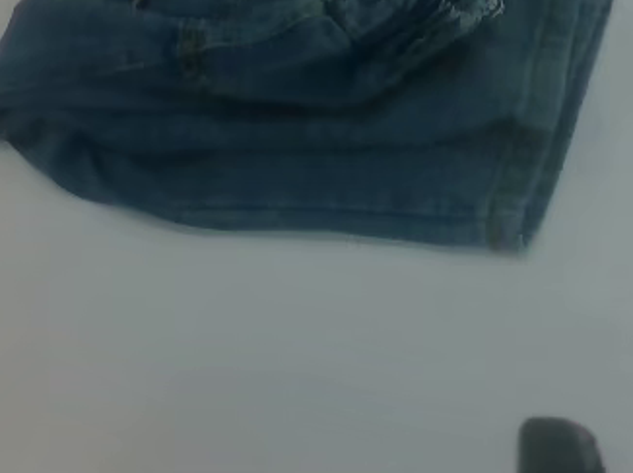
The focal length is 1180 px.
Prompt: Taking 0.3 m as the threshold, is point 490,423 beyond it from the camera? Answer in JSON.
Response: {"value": true}

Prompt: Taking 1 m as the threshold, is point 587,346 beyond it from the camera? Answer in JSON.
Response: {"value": false}

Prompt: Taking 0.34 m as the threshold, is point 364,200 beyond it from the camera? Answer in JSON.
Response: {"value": true}

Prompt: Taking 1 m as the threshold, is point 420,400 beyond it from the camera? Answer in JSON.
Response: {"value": false}

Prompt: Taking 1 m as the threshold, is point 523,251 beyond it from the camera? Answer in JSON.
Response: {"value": false}

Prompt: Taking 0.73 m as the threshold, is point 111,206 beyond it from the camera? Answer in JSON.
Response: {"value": false}

